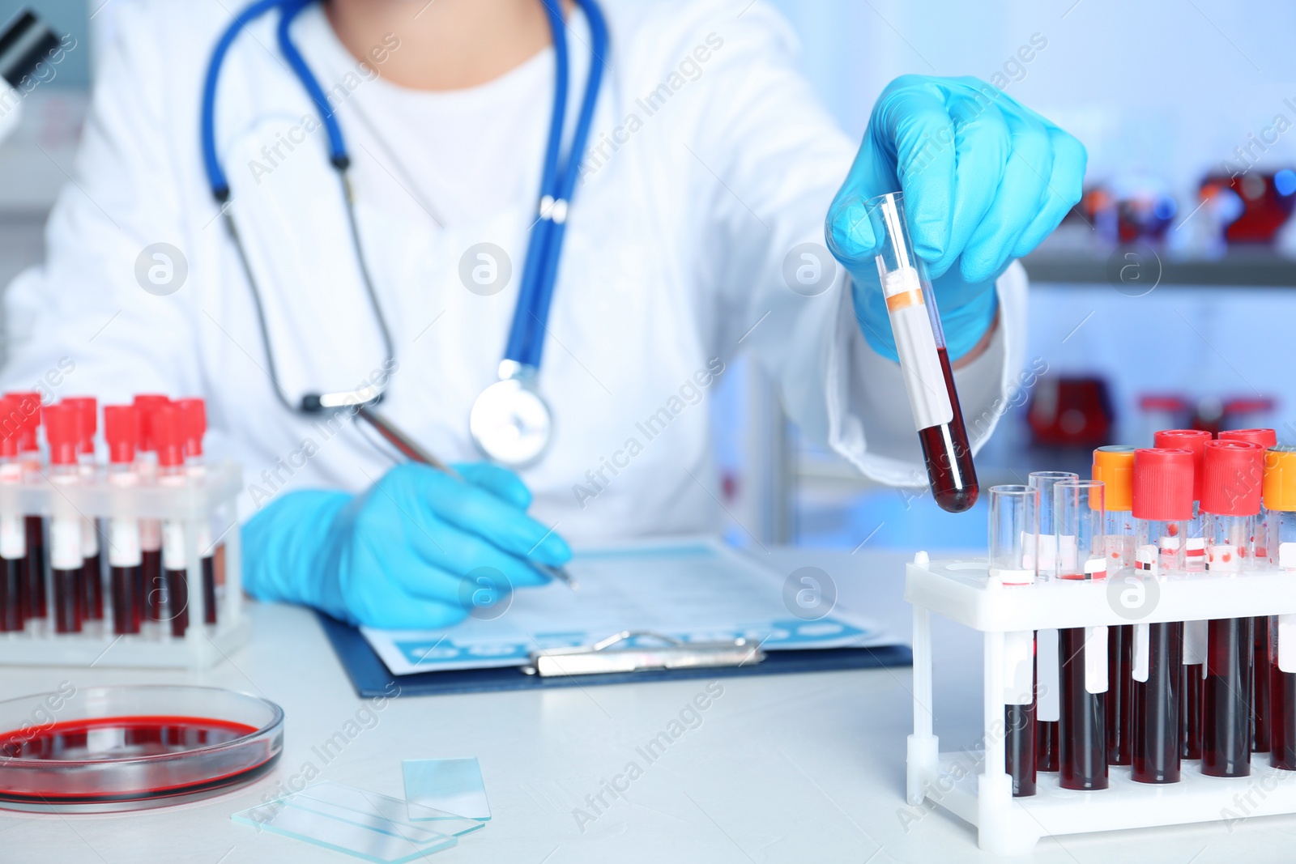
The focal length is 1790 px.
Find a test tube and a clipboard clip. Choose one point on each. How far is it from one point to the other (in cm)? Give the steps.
Test tube: pixel (1230, 632), depth ≈ 58.6 cm
Clipboard clip: pixel (641, 656), depth ≈ 72.0 cm
Offset across the image ≈ 19.6 cm
Depth offset = 72.0 - 58.6 = 13.4 cm
Total distance = sqrt(offset across the image^2 + depth offset^2) = sqrt(19.6^2 + 13.4^2) = 23.7 cm
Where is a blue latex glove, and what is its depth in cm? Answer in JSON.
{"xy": [401, 546], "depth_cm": 80.0}
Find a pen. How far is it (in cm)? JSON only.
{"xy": [445, 468], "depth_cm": 84.2}
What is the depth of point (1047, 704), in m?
0.579
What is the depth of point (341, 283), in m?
1.010
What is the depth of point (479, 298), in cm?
100.8
